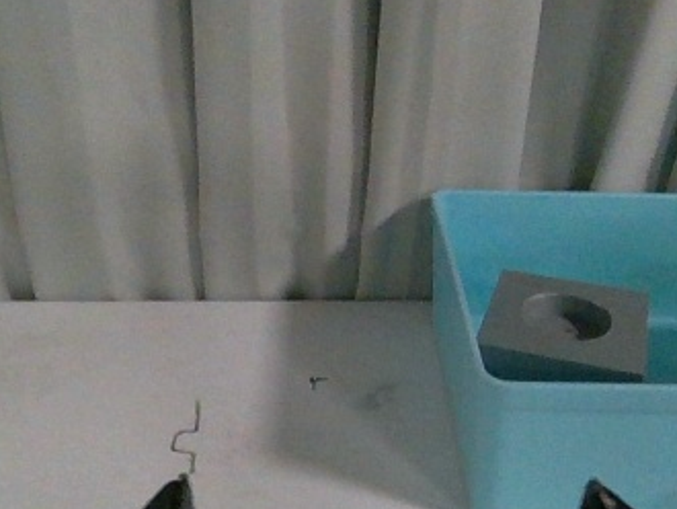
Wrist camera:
Seen from the camera, point <448, 483> lies at a depth of 47.5cm.
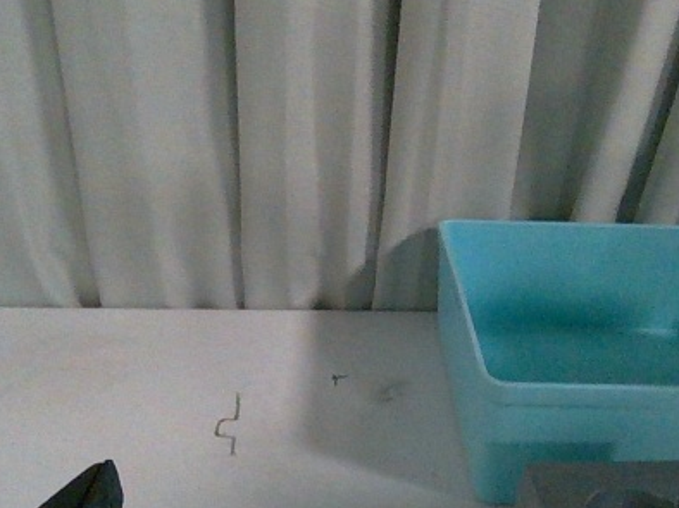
Seen from the camera, point <392, 403> lies at a depth of 52.6cm.
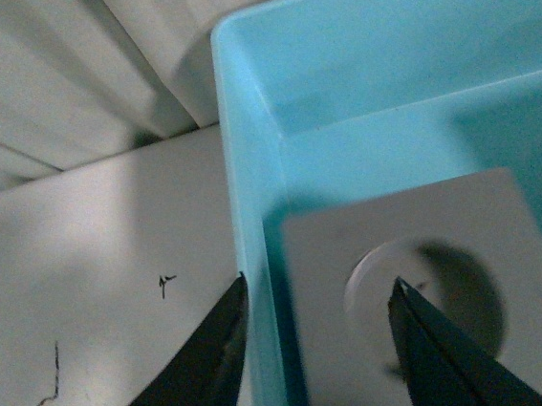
Seen from the camera, the cube at <449, 253> lies at a depth of 13.9cm.
